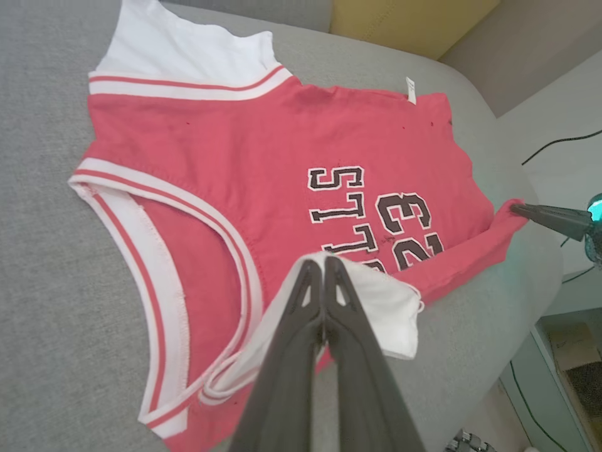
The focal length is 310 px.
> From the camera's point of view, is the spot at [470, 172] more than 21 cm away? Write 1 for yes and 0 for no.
1
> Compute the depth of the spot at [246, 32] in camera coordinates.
About 32.5 cm from the camera.
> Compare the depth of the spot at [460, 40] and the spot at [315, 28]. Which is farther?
I'd go with the spot at [460, 40].
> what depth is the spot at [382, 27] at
The spot at [382, 27] sits about 57.5 cm away.
